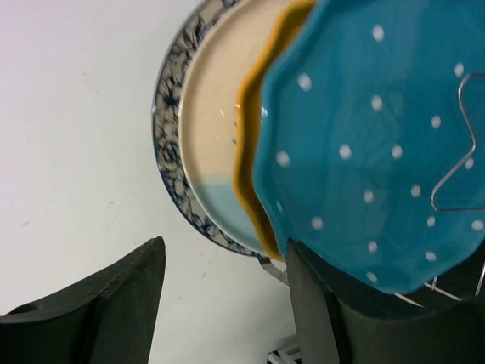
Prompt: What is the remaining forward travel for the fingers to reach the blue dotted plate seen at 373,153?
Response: 7.1 cm.

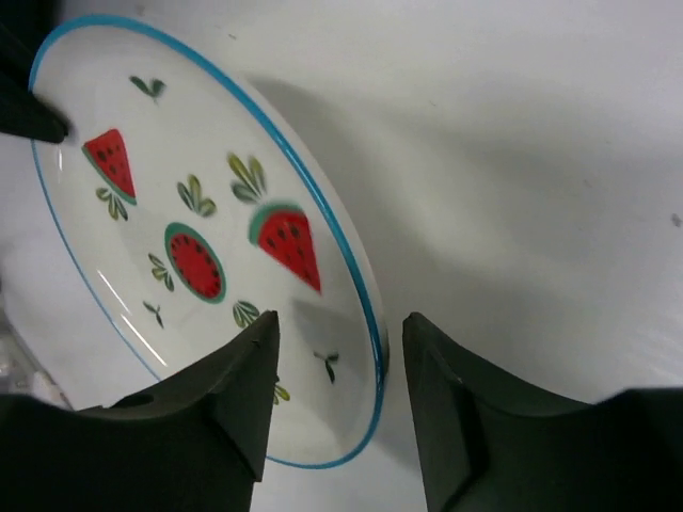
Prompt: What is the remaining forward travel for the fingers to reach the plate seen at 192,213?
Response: 5.4 cm.

